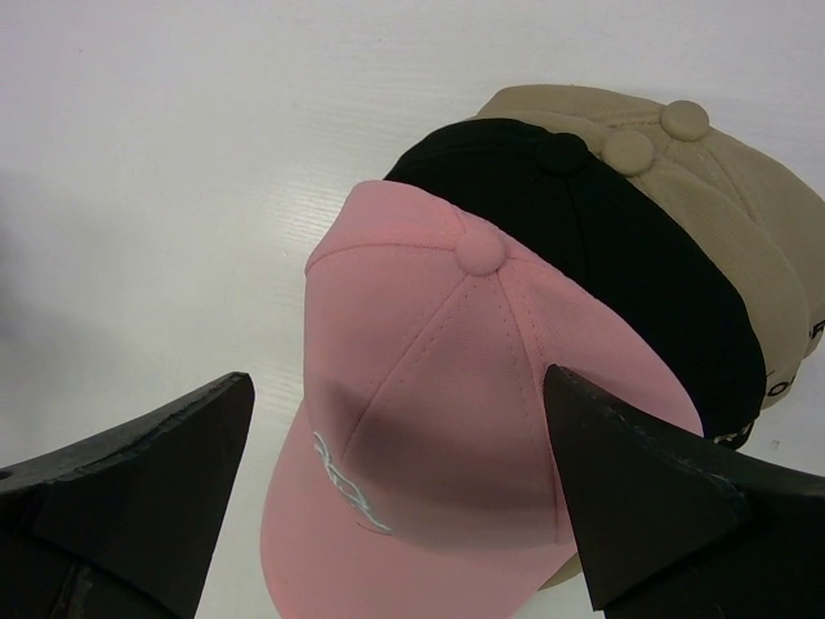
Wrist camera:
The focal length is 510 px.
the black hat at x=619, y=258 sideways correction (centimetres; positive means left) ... -7.3
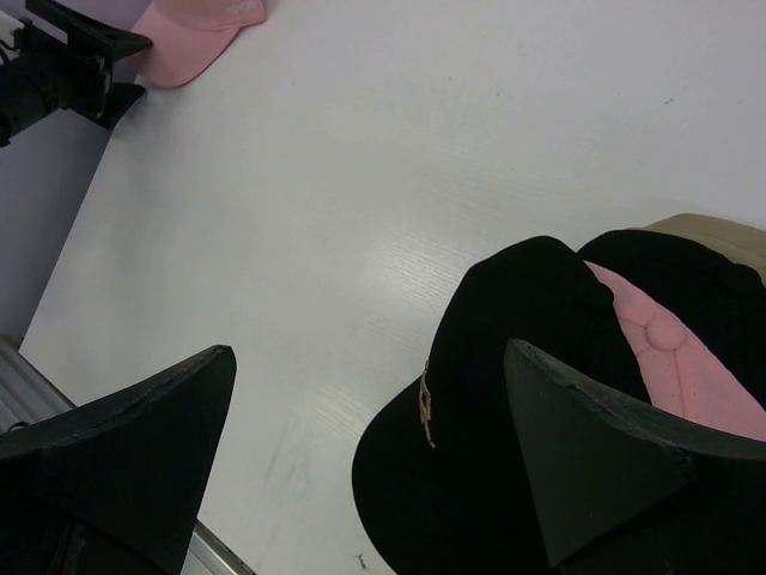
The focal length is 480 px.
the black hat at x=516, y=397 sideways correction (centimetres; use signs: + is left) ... -4.3
